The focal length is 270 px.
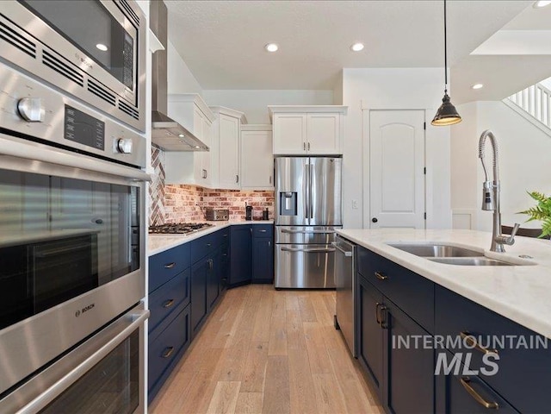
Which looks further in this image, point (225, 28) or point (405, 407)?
point (225, 28)

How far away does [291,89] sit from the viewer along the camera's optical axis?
174 inches

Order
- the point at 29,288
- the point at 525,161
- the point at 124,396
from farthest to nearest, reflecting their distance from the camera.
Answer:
1. the point at 525,161
2. the point at 124,396
3. the point at 29,288

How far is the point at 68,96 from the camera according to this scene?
0.74 metres

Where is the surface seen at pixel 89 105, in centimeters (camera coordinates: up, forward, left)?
(30, 82, 55)

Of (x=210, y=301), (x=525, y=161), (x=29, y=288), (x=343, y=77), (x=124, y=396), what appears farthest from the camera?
(x=525, y=161)

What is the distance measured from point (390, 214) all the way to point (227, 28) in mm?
2938

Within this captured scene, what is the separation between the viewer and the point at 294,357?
79.1 inches

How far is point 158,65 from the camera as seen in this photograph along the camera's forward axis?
234 cm

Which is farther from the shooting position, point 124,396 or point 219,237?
point 219,237

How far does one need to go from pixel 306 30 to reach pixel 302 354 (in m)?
3.04

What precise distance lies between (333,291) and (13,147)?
11.6 ft

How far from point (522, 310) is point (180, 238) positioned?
174 cm

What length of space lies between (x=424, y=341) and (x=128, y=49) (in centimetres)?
151

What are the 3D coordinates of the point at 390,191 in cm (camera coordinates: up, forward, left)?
(21, 370, -155)

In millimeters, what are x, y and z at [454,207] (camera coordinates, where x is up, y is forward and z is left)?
(-8, 5207, -3394)

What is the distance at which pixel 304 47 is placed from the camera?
3.18 metres

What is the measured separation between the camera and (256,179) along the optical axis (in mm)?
4254

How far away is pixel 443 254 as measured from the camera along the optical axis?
170 centimetres

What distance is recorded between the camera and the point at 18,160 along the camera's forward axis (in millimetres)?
591

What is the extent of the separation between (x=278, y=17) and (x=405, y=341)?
2871mm

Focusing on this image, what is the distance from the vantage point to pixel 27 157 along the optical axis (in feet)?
1.94

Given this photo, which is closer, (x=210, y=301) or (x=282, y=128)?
(x=210, y=301)
